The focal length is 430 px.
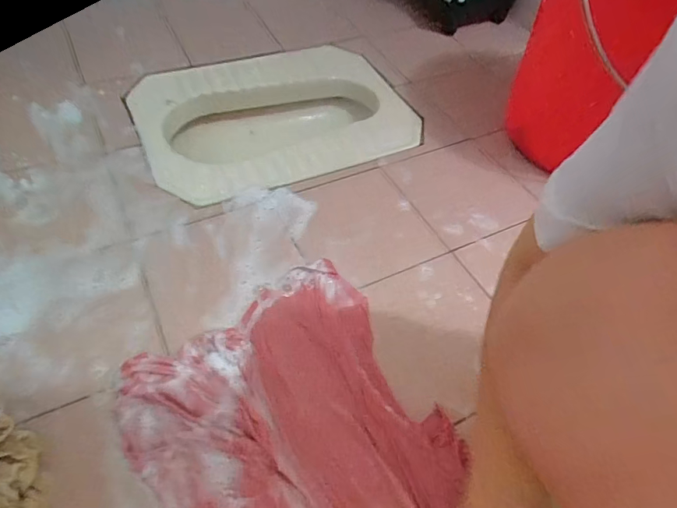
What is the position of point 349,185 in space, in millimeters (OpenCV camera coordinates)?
(18, -111, 699)

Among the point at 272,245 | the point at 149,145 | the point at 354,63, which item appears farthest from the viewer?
the point at 354,63

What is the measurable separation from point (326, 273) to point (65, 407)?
1.064ft

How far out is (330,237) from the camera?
0.63 meters

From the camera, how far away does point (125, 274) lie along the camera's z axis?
55.1 cm

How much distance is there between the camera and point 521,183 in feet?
2.33

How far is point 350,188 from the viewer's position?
2.281 ft

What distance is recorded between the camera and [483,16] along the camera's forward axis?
107.2 centimetres

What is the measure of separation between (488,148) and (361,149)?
0.763 feet

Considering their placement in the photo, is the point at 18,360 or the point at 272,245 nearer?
the point at 18,360

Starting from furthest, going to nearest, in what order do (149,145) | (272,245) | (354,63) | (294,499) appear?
(354,63) > (149,145) > (272,245) > (294,499)

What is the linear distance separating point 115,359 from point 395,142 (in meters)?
0.58

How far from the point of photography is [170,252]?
0.58 meters

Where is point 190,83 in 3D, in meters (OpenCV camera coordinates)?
(-0.277, -0.319, 0.812)

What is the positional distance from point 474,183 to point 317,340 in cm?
38.5

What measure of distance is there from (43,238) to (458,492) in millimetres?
596

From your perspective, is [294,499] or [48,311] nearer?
[294,499]

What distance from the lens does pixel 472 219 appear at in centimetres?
66.6

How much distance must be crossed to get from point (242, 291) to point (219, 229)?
109 mm

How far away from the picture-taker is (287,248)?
2.012 ft

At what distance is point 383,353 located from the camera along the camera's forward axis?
520 mm

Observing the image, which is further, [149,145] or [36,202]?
[149,145]

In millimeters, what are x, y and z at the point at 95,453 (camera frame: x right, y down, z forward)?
(-240, 197, 429)
